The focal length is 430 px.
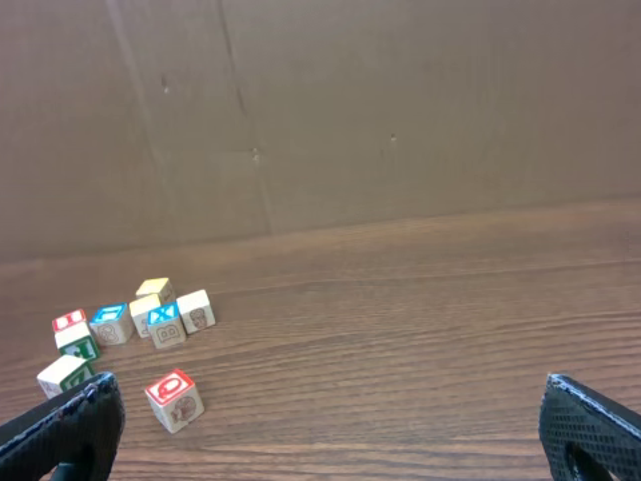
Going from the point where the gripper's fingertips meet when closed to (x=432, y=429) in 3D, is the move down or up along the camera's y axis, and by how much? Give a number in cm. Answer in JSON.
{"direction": "down", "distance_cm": 9.8}

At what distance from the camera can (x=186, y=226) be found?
670mm

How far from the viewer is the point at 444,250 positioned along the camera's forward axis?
0.53 meters

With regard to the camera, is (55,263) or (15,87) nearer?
(15,87)

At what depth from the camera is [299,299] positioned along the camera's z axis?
18.99 inches

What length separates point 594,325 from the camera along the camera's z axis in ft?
1.21

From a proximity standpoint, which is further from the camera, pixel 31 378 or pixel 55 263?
pixel 55 263

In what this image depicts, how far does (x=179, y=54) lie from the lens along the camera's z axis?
56.2cm

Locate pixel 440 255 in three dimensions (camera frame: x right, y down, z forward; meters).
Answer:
(0.144, 0.018, 0.518)

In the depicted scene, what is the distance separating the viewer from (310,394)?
0.35 m

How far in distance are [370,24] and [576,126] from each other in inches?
11.61

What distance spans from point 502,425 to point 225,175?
1.570ft

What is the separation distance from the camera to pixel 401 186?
23.98 inches

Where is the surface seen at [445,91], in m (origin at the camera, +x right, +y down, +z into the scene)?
(0.160, -0.191, 0.549)

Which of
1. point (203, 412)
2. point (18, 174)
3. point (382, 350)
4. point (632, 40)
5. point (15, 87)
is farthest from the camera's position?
point (18, 174)

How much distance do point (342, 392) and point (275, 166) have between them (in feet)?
1.18

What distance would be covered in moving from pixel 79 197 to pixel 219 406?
47.1 centimetres

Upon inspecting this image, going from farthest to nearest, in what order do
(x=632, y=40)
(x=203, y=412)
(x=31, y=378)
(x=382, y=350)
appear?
(x=632, y=40), (x=31, y=378), (x=382, y=350), (x=203, y=412)

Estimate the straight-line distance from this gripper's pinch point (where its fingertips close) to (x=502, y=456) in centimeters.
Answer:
23.8

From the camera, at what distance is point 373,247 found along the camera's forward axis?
22.21 inches

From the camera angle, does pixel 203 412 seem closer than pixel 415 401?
No

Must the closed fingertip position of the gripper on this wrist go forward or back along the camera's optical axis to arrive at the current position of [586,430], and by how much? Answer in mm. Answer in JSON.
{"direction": "back", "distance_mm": 18}

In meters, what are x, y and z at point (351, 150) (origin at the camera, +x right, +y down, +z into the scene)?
(0.043, -0.124, 0.594)

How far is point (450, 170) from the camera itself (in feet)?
1.94

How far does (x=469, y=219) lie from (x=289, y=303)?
283 millimetres

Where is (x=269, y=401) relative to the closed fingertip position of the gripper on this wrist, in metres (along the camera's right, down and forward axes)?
(-0.043, 0.096, 0.258)

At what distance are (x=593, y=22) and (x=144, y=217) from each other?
25.79 inches
